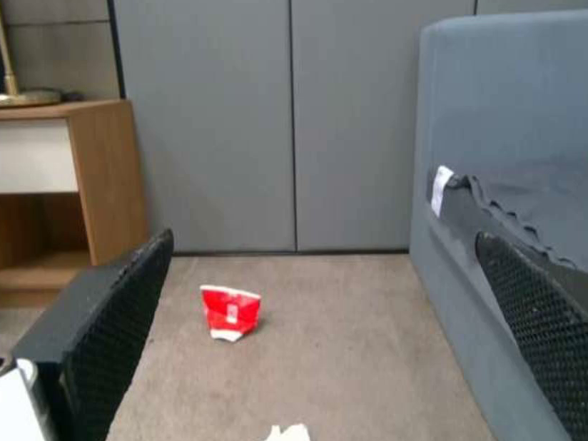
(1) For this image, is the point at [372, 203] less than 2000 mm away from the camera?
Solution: Yes.
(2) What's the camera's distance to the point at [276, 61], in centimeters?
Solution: It's 115.5 cm away.
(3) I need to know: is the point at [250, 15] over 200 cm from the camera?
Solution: No.
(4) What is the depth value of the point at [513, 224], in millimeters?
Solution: Roughly 566 mm from the viewpoint.
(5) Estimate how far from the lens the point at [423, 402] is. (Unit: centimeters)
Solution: The point at [423, 402] sits about 71.4 cm away.
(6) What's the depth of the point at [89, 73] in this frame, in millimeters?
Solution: The depth is 1198 mm.
